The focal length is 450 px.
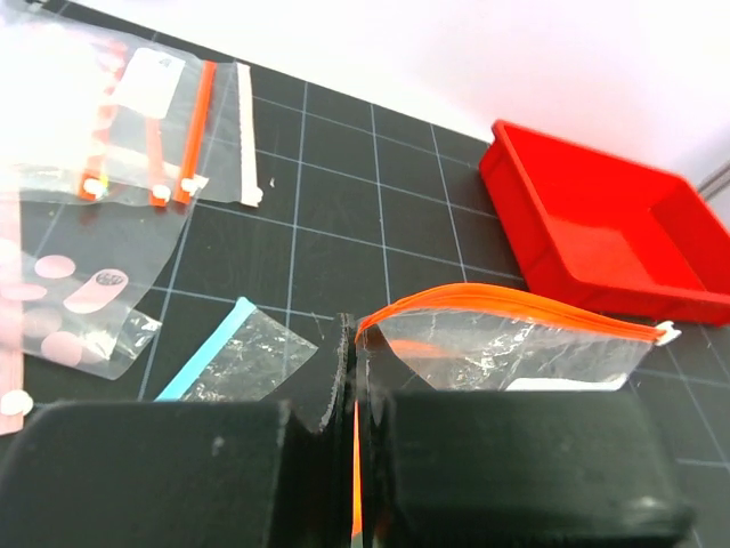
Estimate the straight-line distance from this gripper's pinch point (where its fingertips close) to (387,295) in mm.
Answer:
318

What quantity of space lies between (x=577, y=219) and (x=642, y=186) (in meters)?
0.20

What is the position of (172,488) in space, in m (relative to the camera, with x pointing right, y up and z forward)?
(-0.013, -0.014, 0.030)

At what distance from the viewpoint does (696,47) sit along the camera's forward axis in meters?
0.67

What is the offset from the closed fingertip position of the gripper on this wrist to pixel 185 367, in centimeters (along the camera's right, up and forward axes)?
(-13.6, -5.2, 19.5)

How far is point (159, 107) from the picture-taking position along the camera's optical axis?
492mm

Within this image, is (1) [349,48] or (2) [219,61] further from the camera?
(1) [349,48]

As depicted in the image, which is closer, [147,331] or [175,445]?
[175,445]

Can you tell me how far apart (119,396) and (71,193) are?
7.52 inches

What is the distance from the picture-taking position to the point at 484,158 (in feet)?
2.19

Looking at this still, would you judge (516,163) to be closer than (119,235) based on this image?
No

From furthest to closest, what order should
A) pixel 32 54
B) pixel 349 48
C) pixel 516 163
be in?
pixel 349 48 → pixel 516 163 → pixel 32 54

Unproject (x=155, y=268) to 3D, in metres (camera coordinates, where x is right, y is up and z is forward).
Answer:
(-0.180, 0.007, 0.382)

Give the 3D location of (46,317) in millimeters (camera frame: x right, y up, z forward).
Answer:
(-227, -29, 314)

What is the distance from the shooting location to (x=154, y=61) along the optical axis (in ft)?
1.76

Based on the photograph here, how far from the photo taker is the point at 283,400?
0.259 ft

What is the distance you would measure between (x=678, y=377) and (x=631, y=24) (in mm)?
500

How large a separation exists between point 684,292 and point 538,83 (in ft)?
1.25

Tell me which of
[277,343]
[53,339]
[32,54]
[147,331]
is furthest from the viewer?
[32,54]

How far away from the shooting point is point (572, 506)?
3.0 centimetres

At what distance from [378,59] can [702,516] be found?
0.68 m

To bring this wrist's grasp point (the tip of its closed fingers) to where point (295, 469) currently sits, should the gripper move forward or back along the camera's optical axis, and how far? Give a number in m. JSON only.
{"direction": "back", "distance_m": 0.108}

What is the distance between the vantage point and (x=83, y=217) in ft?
1.26

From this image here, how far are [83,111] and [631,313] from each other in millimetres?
694

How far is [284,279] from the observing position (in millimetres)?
429

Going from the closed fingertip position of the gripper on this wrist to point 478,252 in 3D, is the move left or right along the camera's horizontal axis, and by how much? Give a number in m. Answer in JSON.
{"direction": "right", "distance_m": 0.145}

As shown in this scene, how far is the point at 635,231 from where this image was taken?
76.2 centimetres
